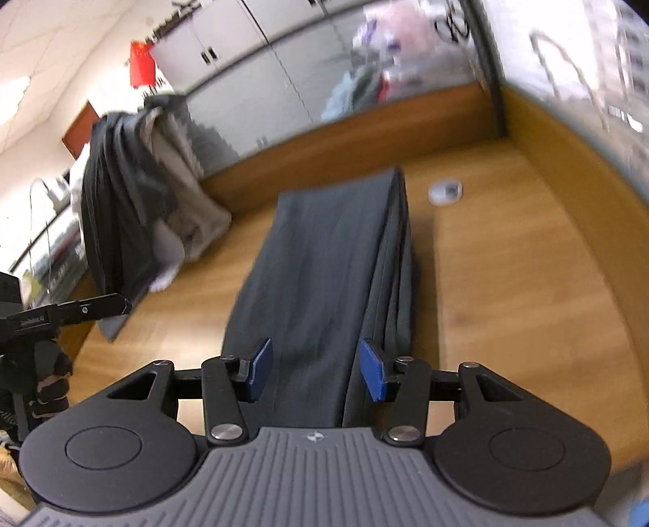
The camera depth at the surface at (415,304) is 32 cm.
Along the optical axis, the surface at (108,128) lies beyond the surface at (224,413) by 45 cm.
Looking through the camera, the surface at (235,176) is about 67 cm away.
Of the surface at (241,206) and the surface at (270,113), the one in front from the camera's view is the surface at (270,113).
